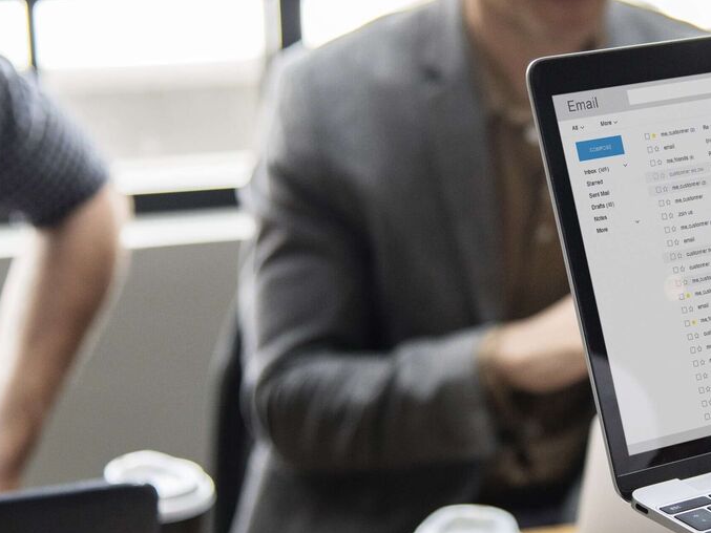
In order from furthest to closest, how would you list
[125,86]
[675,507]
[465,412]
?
[125,86]
[465,412]
[675,507]

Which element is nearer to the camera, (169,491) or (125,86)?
(169,491)

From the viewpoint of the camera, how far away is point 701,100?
0.68 metres

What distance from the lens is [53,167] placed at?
4.97ft

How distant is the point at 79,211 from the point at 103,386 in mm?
769

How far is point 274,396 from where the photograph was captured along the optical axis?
1315mm

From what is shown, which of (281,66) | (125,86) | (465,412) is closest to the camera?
(465,412)

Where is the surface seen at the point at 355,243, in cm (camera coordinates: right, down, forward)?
(0, -2, 139)

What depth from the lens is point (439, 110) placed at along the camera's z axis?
54.8 inches

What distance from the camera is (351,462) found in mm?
1320

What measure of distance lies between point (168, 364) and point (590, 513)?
1641 mm

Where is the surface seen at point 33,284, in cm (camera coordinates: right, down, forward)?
(-38, 2, 157)

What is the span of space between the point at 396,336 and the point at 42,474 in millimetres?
1092

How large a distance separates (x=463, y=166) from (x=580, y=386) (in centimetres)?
27

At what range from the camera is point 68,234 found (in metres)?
1.57

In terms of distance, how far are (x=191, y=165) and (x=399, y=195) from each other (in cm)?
127

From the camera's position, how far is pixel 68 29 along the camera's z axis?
2467mm

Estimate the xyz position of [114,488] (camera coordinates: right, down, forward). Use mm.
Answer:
(-119, 112, 665)

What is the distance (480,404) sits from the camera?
125 centimetres

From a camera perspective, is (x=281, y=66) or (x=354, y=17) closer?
(x=281, y=66)

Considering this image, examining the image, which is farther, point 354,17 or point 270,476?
point 354,17

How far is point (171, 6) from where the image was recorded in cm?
249

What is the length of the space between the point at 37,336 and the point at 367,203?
0.45 meters
